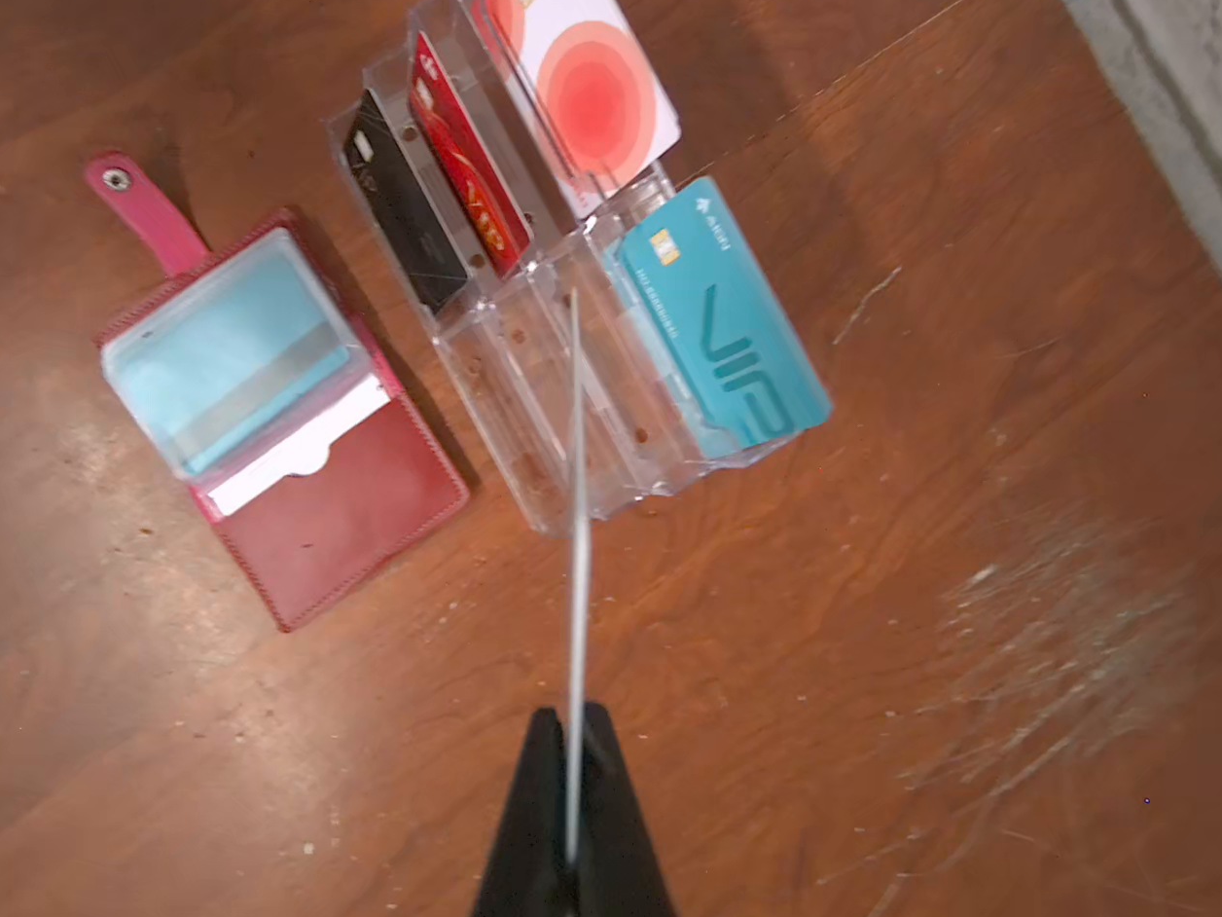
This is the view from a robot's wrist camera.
**Question:** Which is nearer to us in this shot, the teal credit card or the red cover at column 309, row 539?
**Answer:** The teal credit card.

**Question:** Check the length of the teal credit card. (in cm)
**Answer:** 9 cm.

